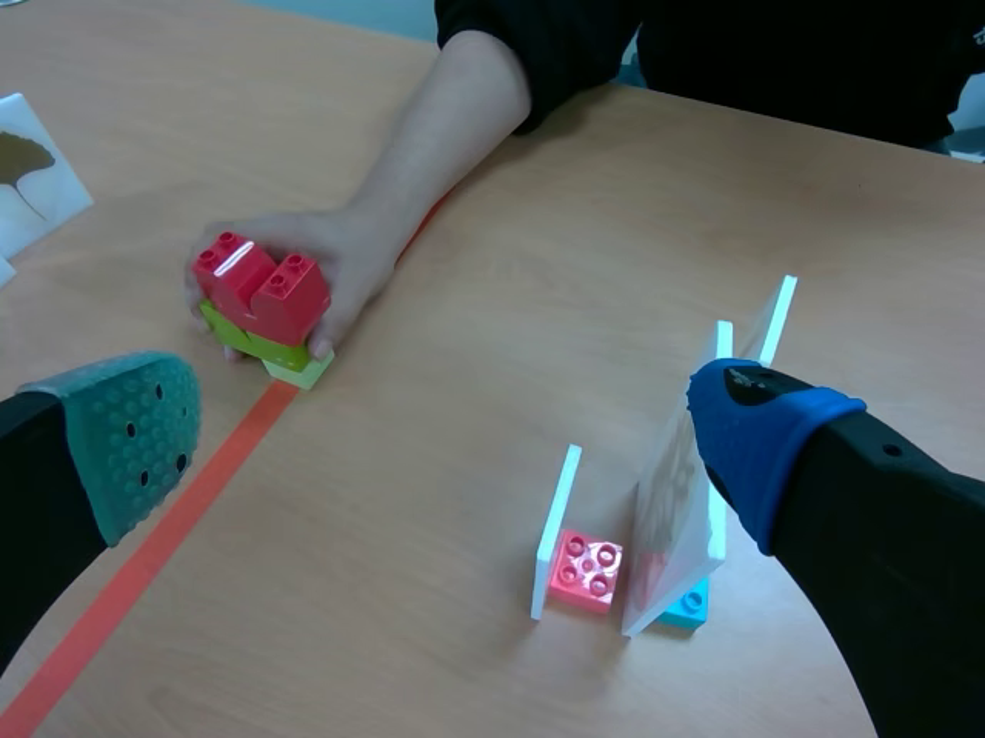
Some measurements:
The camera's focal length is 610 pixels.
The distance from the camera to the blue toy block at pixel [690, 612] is 29.6 cm.
